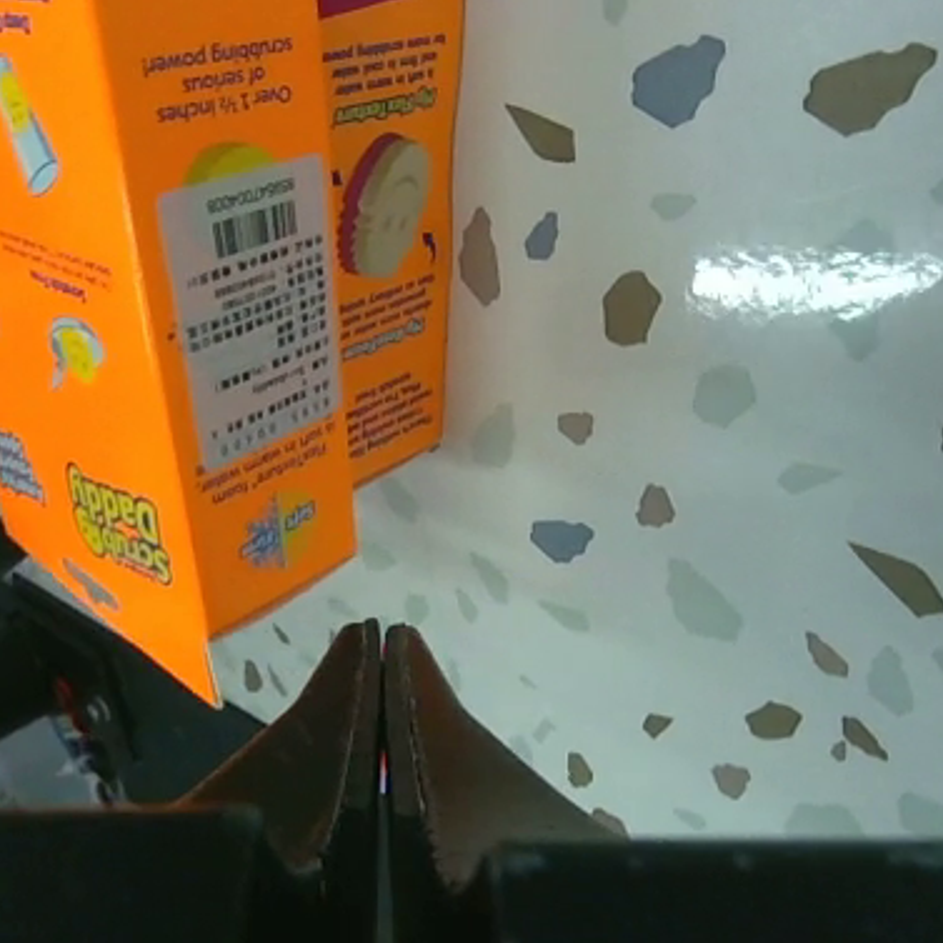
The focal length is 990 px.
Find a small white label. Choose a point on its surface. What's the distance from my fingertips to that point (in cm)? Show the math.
Where the fingertips would meet: at (383, 646), depth ≈ 14.9 cm
Small white label: at (241, 236), depth ≈ 16.5 cm
Forward = object depth − fingertip depth = 16.5 − 14.9 = 1.6 cm
Right of the fingertips ≈ -2.4 cm
Down from the fingertips ≈ -6.7 cm
Distance = √(forward² + right² + down²) = √(1.6² + (-2.4)² + (-6.7)²) = 7.3 cm
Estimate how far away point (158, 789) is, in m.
0.54
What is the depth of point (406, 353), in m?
0.22
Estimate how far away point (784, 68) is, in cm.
15.1
